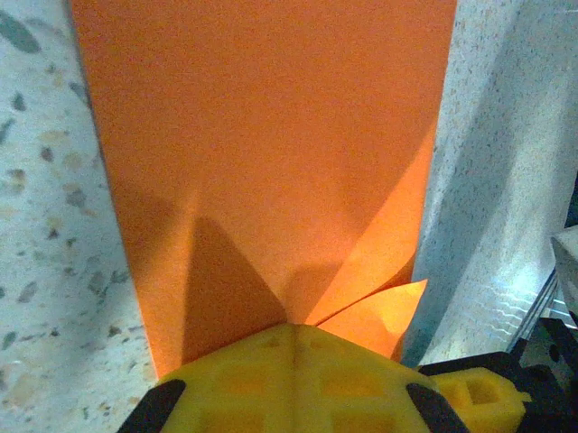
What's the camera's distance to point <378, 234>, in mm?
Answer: 115 millimetres
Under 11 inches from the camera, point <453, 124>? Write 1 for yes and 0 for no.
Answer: 1
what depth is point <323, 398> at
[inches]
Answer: 2.3 inches
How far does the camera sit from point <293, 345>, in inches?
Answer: 3.0 inches
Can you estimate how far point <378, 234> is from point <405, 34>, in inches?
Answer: 2.4 inches
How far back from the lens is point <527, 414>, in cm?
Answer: 12.2 centimetres
